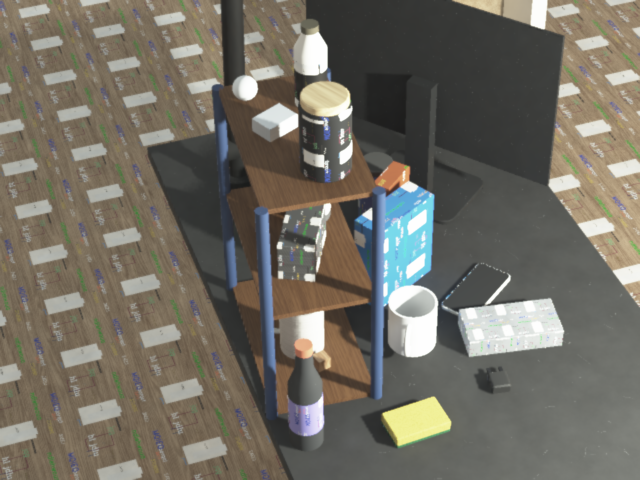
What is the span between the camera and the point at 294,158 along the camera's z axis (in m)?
2.50

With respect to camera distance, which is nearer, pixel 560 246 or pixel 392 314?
pixel 392 314

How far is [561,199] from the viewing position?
437.3cm

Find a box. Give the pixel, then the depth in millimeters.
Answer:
(274, 122), 2530 millimeters

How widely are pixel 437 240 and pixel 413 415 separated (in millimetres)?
504

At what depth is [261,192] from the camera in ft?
7.98

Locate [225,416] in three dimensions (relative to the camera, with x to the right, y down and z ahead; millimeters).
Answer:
(-233, 436, 3752)

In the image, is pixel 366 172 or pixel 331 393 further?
pixel 331 393

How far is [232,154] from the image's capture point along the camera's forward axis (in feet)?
10.22

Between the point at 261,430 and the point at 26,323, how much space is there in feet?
2.43

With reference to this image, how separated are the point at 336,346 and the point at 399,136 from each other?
0.68 metres

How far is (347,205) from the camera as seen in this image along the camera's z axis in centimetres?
315.1

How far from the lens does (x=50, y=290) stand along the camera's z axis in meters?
4.11

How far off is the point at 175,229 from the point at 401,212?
5.148ft

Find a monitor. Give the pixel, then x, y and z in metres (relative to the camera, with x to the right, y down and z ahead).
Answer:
(447,87), at (0.251, -0.300, 2.987)

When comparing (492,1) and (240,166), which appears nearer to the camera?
(240,166)

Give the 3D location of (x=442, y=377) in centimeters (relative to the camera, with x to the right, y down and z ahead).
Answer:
(22.4, 25.1, 277.3)

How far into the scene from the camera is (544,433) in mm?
2666

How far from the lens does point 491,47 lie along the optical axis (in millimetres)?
2869
